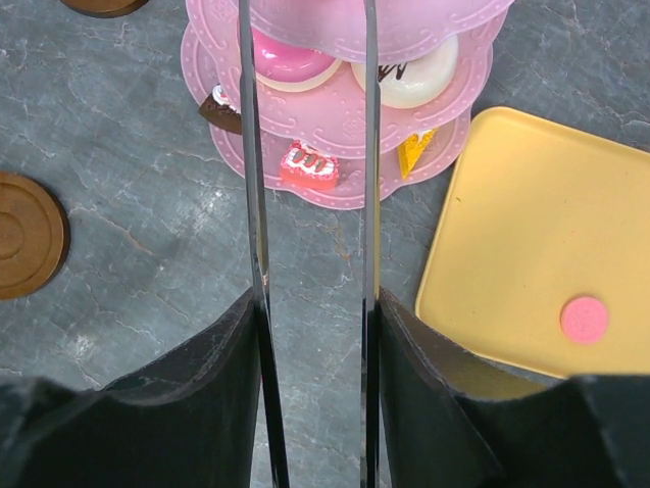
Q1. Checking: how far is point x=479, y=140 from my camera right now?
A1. Estimated at 39.8 cm.

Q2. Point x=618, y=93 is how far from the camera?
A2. 41.1 cm or so.

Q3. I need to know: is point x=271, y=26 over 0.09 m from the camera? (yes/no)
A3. Yes

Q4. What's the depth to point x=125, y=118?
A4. 38.5 cm or so.

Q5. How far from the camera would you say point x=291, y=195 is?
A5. I'd estimate 39.4 cm.

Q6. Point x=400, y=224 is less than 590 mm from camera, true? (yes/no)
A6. Yes

